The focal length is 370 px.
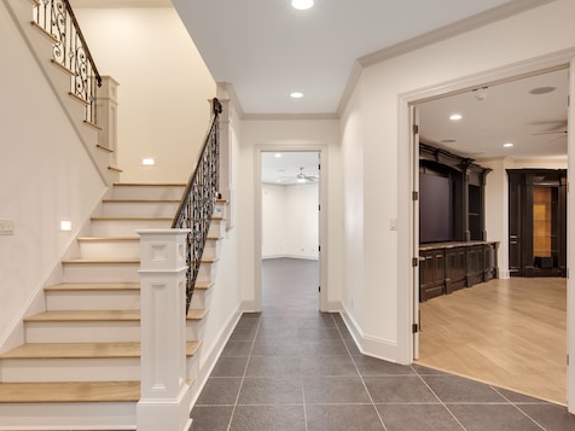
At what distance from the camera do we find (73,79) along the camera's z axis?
14.8ft

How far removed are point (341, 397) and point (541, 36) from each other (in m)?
3.00

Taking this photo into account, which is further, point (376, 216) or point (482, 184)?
point (482, 184)

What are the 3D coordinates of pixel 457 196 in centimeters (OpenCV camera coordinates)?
(369, -42, 797)

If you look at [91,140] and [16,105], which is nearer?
[16,105]

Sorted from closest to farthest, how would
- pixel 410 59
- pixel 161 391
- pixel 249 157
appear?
1. pixel 161 391
2. pixel 410 59
3. pixel 249 157

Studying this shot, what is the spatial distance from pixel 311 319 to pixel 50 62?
4.06 m

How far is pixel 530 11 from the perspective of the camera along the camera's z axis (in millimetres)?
2657

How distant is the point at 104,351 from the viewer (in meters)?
2.64

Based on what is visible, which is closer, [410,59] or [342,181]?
[410,59]

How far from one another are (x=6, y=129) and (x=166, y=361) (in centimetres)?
204

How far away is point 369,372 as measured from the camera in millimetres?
3216

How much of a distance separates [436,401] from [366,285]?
1.24 metres

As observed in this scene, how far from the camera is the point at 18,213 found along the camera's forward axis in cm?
282

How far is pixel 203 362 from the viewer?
3.10m

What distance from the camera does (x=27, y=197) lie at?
9.56 feet

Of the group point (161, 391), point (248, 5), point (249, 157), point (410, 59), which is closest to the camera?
point (161, 391)

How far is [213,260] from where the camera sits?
3497 mm

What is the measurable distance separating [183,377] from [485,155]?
815cm

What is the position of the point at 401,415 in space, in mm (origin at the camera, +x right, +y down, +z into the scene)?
(778, 1365, 2492)

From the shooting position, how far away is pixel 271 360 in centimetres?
352

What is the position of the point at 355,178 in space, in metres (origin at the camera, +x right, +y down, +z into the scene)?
(0.78, -0.43, 4.20)

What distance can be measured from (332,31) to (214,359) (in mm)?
3133
